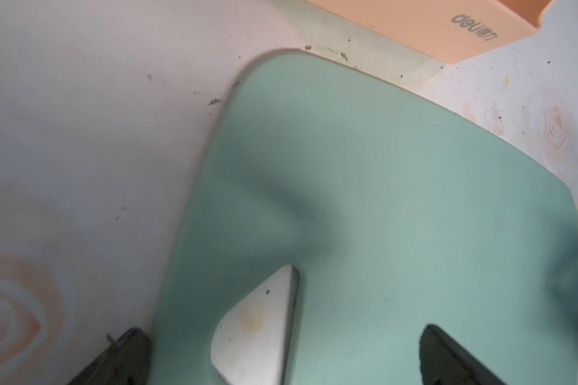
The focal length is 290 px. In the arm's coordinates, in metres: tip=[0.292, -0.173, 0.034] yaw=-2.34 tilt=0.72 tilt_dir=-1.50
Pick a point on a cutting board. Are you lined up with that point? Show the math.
Cutting board: pixel (353, 184)
Going straight down, the gripper lands at: (260, 299)
Error right in the picture ≈ 0.049 m
Error up in the picture ≈ 0.040 m
Picture right, in the arm's axes = (cos(yaw), sin(yaw)) = (cos(-2.34), sin(-2.34)) = (-0.696, -0.718)
Picture up, in the arm's axes = (-sin(yaw), cos(yaw)) = (0.718, -0.696)
Move = error right × picture right + error up × picture up = 0.049 × (-0.696, -0.718) + 0.040 × (0.718, -0.696) = (-0.005, -0.063) m
Target = tip + move = (0.292, -0.173) + (-0.005, -0.063) = (0.287, -0.236) m
Length of the move = √((-0.005)² + (-0.063)²) = 0.063 m
Lined up (within 0.02 m)? 0.063 ≥ 0.02, so no
